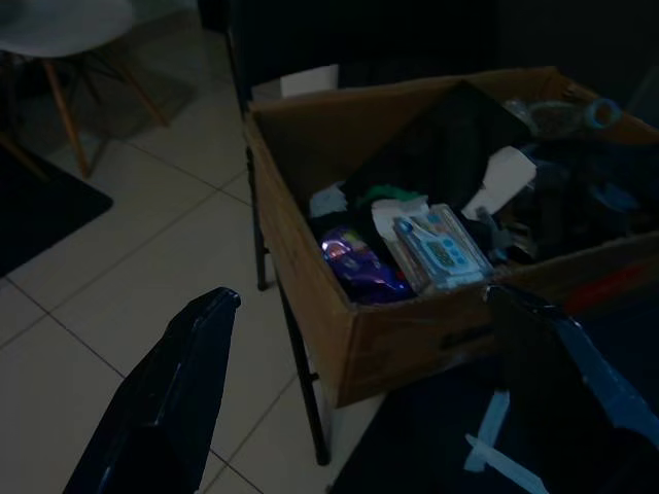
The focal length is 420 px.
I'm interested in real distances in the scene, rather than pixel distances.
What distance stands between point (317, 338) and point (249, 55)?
1.257ft

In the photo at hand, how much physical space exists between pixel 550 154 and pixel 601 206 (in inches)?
7.35

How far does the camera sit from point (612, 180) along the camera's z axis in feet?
1.61

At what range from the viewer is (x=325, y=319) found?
37.3cm

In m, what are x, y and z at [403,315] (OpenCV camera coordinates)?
(0.055, 0.054, 0.330)

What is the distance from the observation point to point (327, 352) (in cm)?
40.1

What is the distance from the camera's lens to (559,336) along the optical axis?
3.04 inches

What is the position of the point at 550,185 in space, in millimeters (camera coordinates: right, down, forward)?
(211, -58, 409)

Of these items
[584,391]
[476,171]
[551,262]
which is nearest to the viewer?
[584,391]

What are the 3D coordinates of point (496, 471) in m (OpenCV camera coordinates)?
(0.299, 0.411, 0.769)

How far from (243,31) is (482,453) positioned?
0.81 meters

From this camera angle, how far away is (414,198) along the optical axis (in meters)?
0.41

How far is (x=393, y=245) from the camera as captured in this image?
38.7 cm

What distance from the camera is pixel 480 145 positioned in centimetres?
48.1

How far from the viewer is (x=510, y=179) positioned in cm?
45.0

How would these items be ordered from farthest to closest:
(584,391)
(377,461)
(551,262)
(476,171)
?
(377,461), (476,171), (551,262), (584,391)

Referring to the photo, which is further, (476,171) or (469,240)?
(476,171)

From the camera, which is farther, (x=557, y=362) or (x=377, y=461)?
(x=377, y=461)

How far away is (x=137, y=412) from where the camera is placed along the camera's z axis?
6.7cm

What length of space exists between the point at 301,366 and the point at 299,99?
42.1 cm

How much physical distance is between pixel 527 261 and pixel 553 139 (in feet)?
0.69

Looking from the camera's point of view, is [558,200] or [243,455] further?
[243,455]

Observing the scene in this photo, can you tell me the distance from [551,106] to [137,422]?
636 mm
